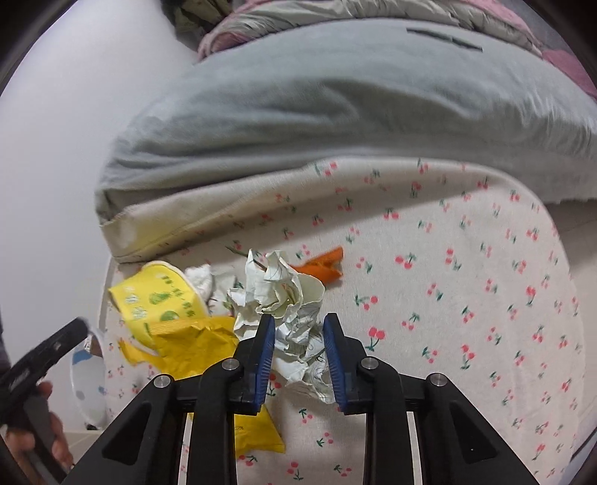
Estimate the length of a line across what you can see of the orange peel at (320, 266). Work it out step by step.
True size ~ 2.5 cm
Opposite edges: (316, 256), (328, 285)
Size in pixels = sqrt((328 - 316)**2 + (285 - 256)**2) = 31 px
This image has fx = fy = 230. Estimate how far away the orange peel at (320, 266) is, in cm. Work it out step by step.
Distance from the camera = focal length * true size / size in pixels = 230 * 2.5 / 31 = 18.5 cm
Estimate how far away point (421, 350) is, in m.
0.144
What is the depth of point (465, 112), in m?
0.140
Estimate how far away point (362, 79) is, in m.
0.145
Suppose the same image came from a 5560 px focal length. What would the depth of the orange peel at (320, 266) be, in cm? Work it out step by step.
Distance from the camera = focal length * true size / size in pixels = 5560 * 2.5 / 31 = 448.4 cm
